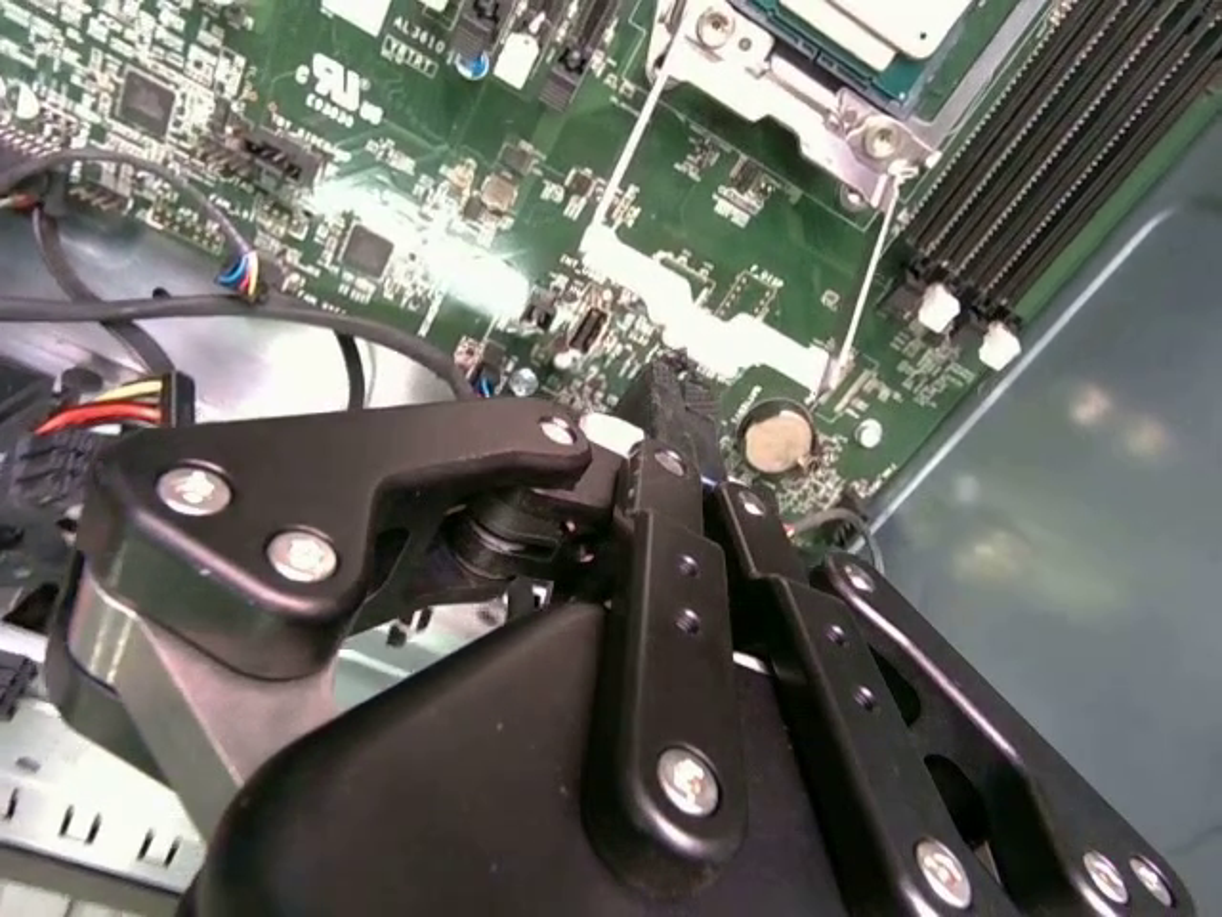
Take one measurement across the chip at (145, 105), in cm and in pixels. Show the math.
Physical size ≈ 1.2 cm
Opposite edges: (135, 127), (156, 82)
Apparent size = sqrt((156 - 135)^2 + (127 - 82)^2) = 50 px
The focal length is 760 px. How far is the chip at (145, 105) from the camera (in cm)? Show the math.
Depth = focal length * physical size / apparent size = 760 * 1.2 / 50 = 18.2 cm
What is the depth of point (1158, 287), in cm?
17.4
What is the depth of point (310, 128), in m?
0.179
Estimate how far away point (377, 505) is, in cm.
8.4
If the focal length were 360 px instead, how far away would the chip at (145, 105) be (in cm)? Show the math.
Depth = focal length * physical size / apparent size = 360 * 1.2 / 50 = 8.6 cm
